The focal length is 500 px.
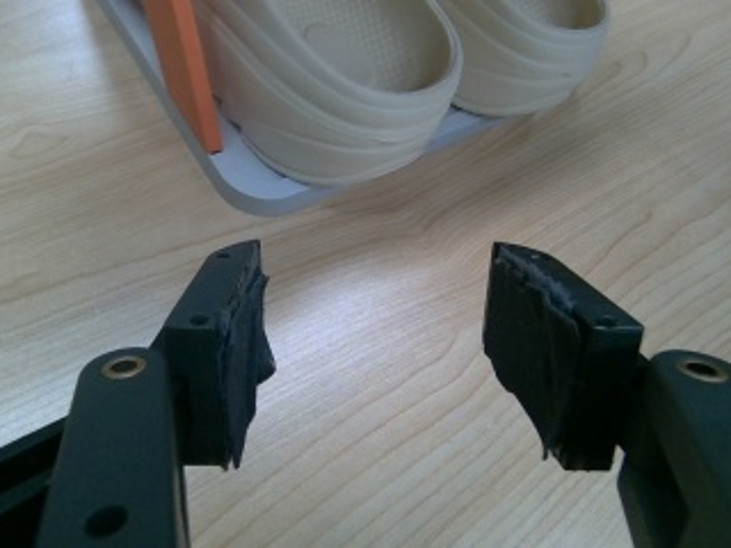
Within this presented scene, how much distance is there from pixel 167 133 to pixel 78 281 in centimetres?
7.8

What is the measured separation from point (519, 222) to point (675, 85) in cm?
20.6

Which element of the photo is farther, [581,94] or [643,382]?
[581,94]

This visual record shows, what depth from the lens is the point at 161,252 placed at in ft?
0.605

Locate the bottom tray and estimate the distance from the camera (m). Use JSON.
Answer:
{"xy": [279, 188], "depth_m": 0.202}

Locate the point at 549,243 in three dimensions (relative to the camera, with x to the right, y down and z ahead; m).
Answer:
(0.090, -0.015, 0.253)

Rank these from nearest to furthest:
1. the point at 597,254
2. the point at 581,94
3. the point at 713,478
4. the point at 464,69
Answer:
the point at 713,478 → the point at 464,69 → the point at 597,254 → the point at 581,94

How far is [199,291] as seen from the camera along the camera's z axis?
84 mm

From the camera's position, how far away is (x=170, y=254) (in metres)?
0.185

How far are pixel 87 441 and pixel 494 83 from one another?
23.1cm

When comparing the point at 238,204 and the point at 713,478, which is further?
the point at 238,204

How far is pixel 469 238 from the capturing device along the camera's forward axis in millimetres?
237

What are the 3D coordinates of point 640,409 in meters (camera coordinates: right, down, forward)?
(0.040, 0.020, 0.076)

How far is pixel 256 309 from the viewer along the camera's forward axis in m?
0.094

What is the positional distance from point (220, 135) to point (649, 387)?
0.174 metres

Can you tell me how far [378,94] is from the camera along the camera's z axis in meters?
0.171

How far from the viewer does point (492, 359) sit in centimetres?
10.9

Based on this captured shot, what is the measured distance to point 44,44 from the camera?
210 mm
